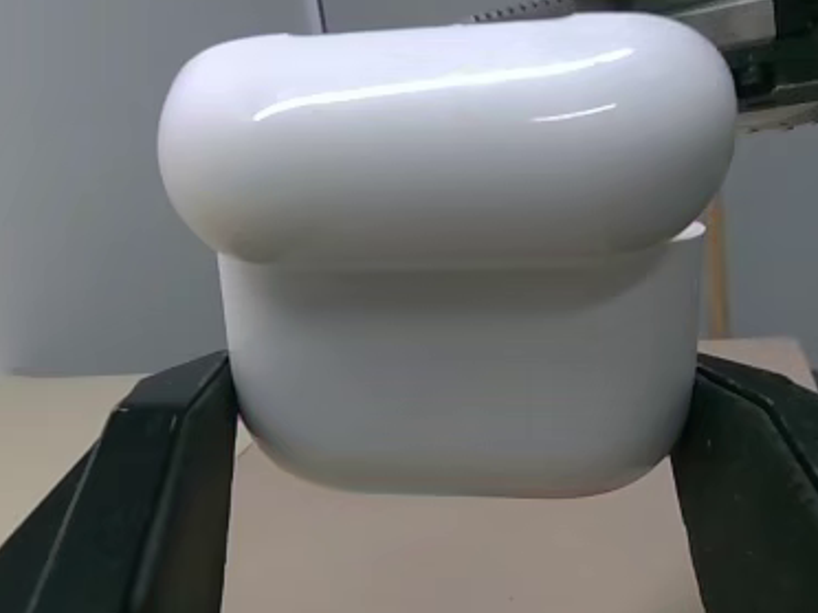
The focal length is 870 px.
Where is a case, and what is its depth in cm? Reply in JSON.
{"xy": [456, 247], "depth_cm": 7.3}
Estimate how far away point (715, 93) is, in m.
0.07
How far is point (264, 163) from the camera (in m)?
0.07
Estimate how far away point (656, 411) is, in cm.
8.6
